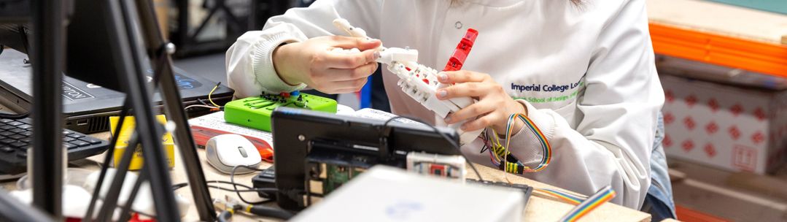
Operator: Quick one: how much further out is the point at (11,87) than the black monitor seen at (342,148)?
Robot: The gap is 0.39 meters.
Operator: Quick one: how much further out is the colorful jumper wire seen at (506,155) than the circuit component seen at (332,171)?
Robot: The gap is 0.24 meters.
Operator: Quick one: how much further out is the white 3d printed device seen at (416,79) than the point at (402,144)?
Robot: The gap is 0.20 meters.
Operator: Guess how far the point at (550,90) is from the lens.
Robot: Its depth is about 1.65 meters.
